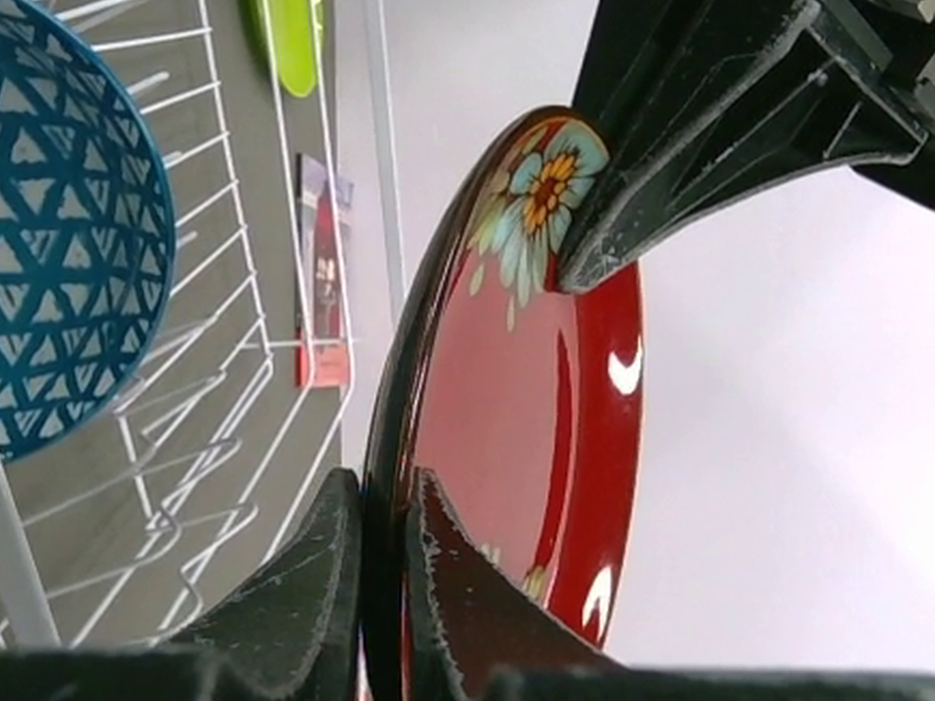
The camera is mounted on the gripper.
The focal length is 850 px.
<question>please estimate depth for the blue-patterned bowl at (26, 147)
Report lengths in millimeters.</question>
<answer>219</answer>
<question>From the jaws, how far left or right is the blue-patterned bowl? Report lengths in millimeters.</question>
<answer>left by 96</answer>
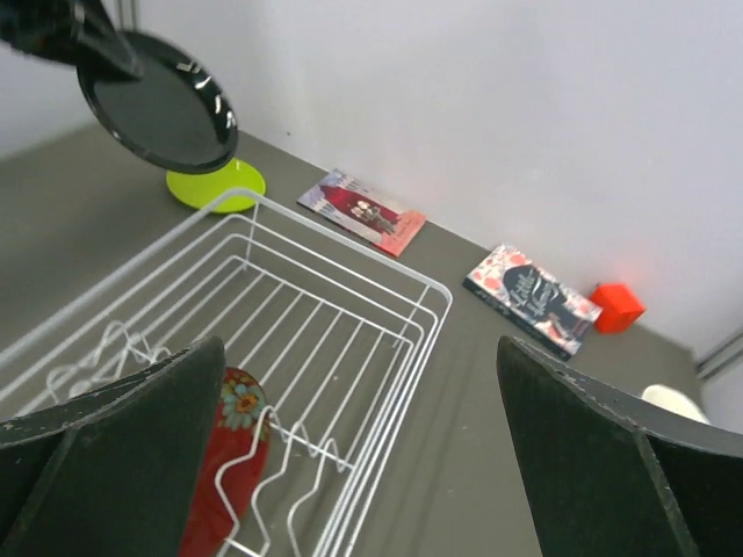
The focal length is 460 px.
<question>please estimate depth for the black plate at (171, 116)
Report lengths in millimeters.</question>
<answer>444</answer>
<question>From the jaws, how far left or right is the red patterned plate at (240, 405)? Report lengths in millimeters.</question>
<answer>left by 110</answer>
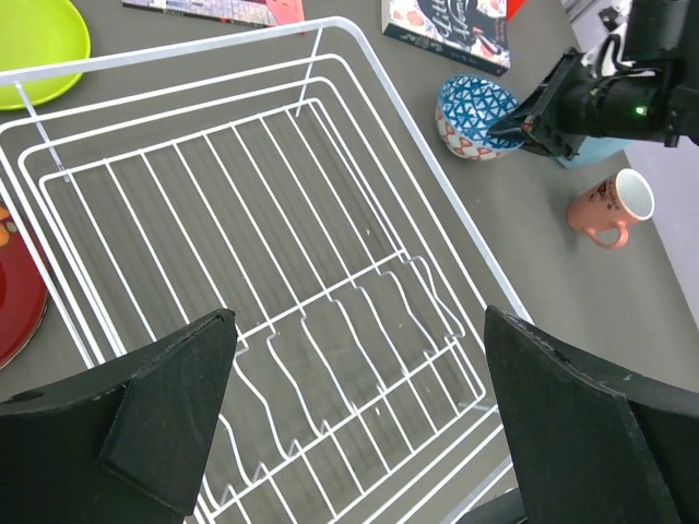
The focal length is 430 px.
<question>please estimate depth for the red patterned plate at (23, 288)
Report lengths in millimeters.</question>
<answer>325</answer>
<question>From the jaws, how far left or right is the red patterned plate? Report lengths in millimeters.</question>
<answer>left by 258</answer>
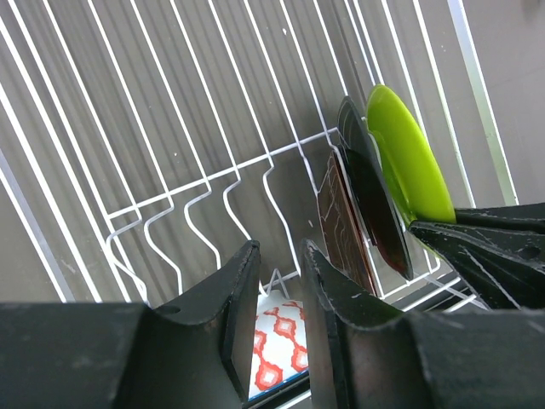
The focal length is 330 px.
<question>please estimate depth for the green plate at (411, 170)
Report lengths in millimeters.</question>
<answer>206</answer>
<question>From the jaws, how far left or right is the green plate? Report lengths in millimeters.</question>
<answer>right by 82</answer>
